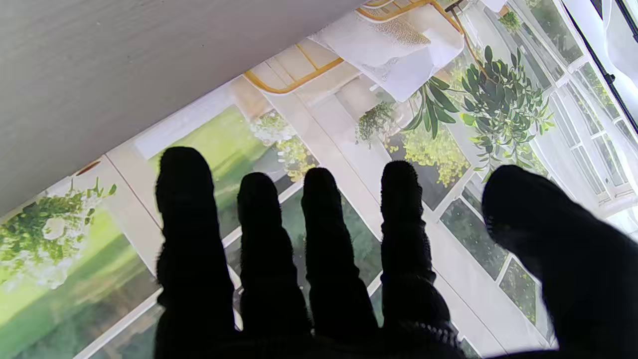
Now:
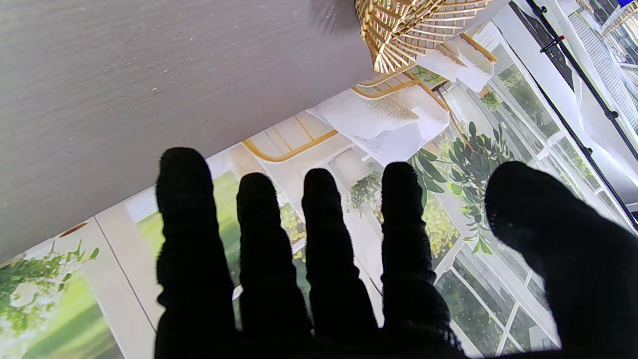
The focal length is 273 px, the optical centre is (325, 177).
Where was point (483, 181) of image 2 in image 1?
[497, 111]
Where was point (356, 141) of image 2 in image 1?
[363, 70]
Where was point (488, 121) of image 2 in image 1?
[506, 45]
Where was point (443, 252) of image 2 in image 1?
[452, 182]
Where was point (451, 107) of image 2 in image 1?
[466, 30]
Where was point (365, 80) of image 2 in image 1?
[371, 1]
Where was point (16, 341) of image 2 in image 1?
[56, 268]
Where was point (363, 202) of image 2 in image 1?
[371, 133]
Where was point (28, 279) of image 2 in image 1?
[55, 215]
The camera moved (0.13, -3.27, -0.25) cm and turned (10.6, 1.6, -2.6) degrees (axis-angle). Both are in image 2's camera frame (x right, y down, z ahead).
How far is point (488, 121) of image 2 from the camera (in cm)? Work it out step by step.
Match in image 1: (506, 45)
Lens distortion: small
Without the rotation = (506, 45) rotated by (-10.6, -1.6, 2.6) degrees = (488, 112)
Shift in y = 112 - 121 = -9 px, too small to triangulate
Depth by eye ≈ 92.2 cm
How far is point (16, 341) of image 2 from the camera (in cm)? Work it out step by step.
Match in image 1: (56, 268)
Lens distortion: too large to triangulate
Depth by eye ≈ 34.1 cm
